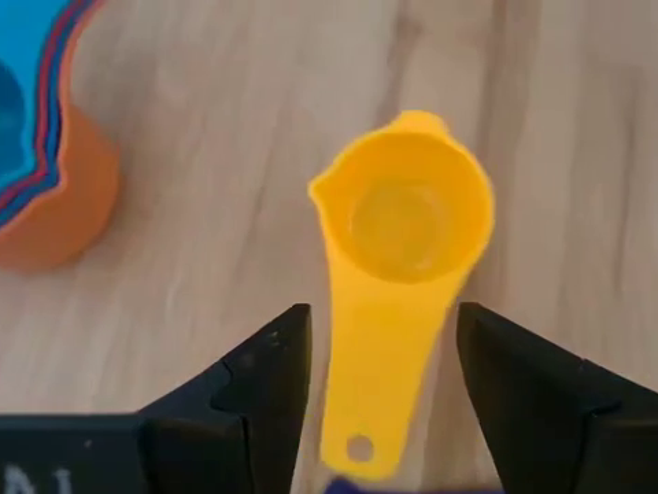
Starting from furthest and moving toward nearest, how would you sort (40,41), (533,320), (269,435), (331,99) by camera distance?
(331,99)
(533,320)
(40,41)
(269,435)

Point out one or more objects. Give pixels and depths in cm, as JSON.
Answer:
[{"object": "yellow measuring cup", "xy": [403, 218], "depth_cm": 20.0}]

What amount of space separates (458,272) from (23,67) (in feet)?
0.568

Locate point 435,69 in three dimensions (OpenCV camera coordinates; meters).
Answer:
(0.054, -0.089, 0.223)

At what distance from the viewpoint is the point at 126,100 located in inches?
8.84

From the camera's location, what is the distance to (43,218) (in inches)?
6.62

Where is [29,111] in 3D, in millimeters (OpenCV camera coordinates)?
(-104, -47, 155)

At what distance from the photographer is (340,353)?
16.2cm

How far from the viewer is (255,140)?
217mm

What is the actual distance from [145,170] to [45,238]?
0.055m

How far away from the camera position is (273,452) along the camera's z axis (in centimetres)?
7.6

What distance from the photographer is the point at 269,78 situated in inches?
8.85

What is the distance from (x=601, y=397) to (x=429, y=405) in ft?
0.432

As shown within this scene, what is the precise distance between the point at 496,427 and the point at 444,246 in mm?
112

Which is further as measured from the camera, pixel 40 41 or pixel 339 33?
pixel 339 33

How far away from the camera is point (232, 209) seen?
0.684 feet

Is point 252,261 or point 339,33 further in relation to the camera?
point 339,33

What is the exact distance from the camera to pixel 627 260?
7.70 inches
